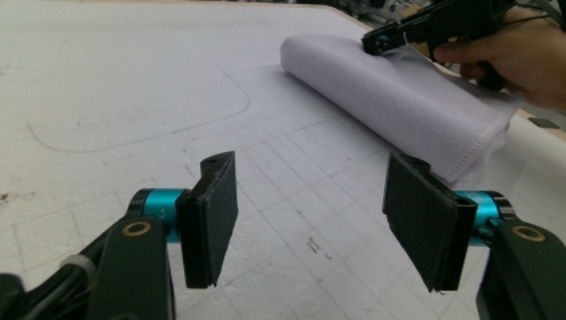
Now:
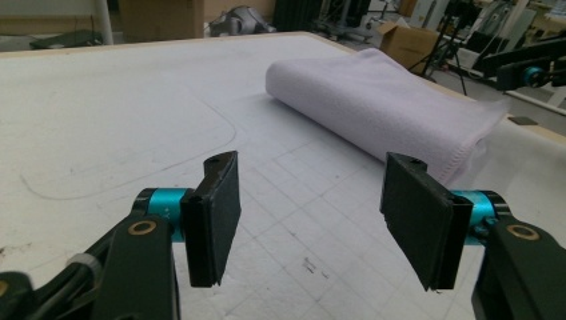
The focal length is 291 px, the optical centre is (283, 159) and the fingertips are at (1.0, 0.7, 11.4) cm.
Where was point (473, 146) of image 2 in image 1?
[492, 138]
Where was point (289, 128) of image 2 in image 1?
[303, 104]
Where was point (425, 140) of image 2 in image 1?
[441, 130]
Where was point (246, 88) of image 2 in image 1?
[262, 58]
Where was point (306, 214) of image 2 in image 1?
[314, 193]
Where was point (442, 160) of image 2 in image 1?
[458, 152]
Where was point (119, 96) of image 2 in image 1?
[132, 52]
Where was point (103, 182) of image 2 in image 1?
[110, 138]
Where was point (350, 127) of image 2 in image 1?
[366, 109]
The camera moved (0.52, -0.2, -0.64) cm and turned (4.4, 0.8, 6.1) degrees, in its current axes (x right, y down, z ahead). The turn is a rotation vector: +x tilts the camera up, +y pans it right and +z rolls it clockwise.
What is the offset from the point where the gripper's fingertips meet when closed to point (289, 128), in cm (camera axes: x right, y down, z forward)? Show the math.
Same point in image 1: (303, 104)
Lens distortion: small
Without the rotation = (303, 104) rotated by (-4.4, -0.8, -6.1) degrees = (294, 125)
Shift in x = 294 − 289 = 5 px, too small to triangulate
Depth ≈ 26.5 cm
Right of the camera = (x − centre x) × depth ÷ focal length = (289 − 283) × 26.5 ÷ 291 = 0.5 cm
Down from the camera = (y − centre y) × depth ÷ focal length = (128 − 159) × 26.5 ÷ 291 = -2.8 cm
From the fingertips = (right, down, depth) − fingertips = (0.5, -2.8, 26.5) − (1.0, 0.7, 11.4) = (-0.5, -3.5, 15.1) cm
Between the fingers? no
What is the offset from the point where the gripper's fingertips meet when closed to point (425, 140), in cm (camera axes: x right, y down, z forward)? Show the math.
Same point in image 1: (441, 130)
Lens distortion: small
Without the rotation = (441, 130) rotated by (-4.4, -0.8, -6.1) degrees = (432, 136)
Shift in x = 432 − 425 = 7 px, too small to triangulate
Depth ≈ 21.0 cm
Right of the camera = (x − centre x) × depth ÷ focal length = (425 − 283) × 21.0 ÷ 291 = 10.2 cm
Down from the camera = (y − centre y) × depth ÷ focal length = (140 − 159) × 21.0 ÷ 291 = -1.4 cm
From the fingertips = (right, down, depth) − fingertips = (10.2, -1.4, 21.0) − (1.0, 0.7, 11.4) = (9.2, -2.1, 9.6) cm
Between the fingers? no
